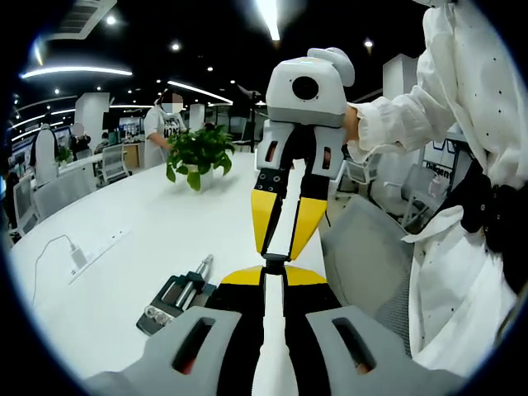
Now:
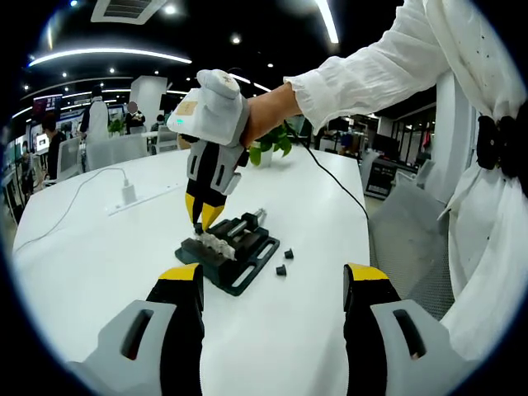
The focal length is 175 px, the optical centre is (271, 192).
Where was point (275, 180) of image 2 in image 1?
[218, 206]
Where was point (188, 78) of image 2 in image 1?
[130, 91]
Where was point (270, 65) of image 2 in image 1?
[210, 68]
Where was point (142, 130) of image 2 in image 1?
[88, 154]
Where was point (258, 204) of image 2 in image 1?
[204, 248]
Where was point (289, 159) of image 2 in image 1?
[231, 175]
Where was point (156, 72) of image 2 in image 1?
[98, 88]
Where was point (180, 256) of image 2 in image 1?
[142, 328]
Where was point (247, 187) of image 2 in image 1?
[190, 223]
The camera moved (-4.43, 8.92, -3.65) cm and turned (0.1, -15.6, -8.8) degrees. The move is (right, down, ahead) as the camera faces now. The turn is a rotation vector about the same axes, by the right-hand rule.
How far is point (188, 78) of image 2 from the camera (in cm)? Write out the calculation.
Match in image 1: (130, 91)
Lens distortion: too large to triangulate
Depth by eye ≈ 463.9 cm
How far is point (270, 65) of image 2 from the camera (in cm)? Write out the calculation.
Match in image 1: (210, 68)
Lens distortion: too large to triangulate
Depth by eye ≈ 420.0 cm
